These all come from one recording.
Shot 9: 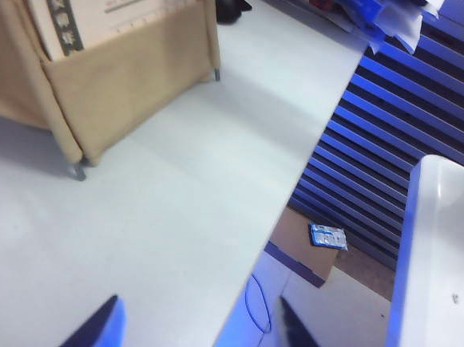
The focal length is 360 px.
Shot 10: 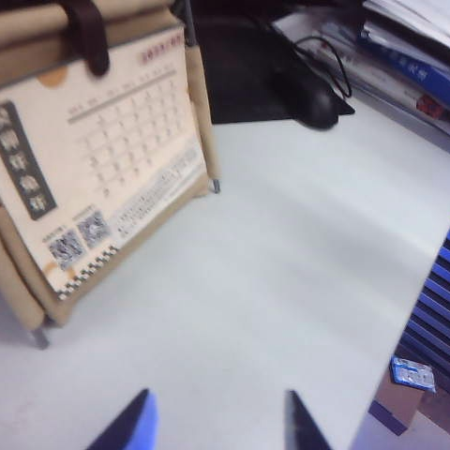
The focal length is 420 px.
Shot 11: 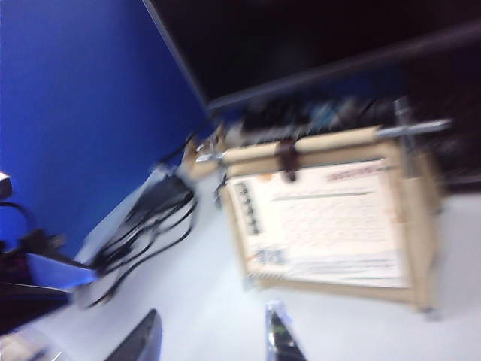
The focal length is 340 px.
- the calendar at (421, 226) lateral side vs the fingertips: right
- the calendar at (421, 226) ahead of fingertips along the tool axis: 15.3 cm
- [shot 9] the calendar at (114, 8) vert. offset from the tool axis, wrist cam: up 4.6 cm
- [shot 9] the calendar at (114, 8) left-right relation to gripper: left
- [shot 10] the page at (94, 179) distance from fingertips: 19.3 cm
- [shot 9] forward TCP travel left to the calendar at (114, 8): 21.4 cm
